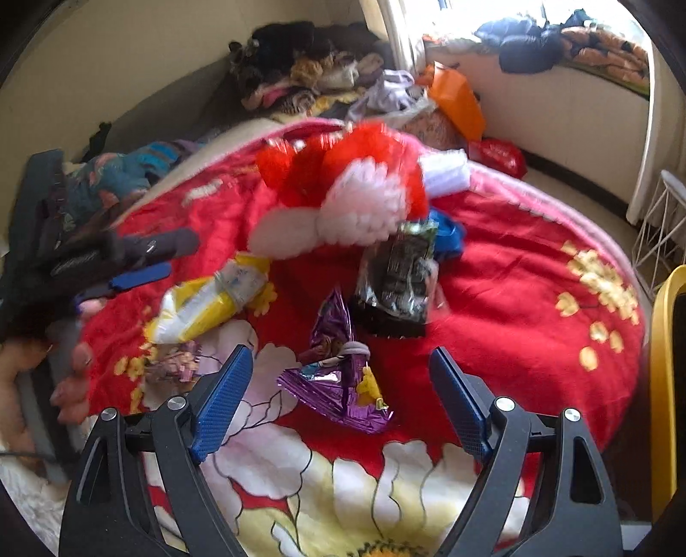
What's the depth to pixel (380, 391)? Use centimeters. 13.2 cm.
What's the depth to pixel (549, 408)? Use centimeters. 9.3 cm.
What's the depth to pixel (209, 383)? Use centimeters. 8.4 cm.
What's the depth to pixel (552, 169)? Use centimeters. 96.8 cm.
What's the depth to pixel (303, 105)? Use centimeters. 129.2 cm.
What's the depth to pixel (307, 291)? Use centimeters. 18.9 cm.
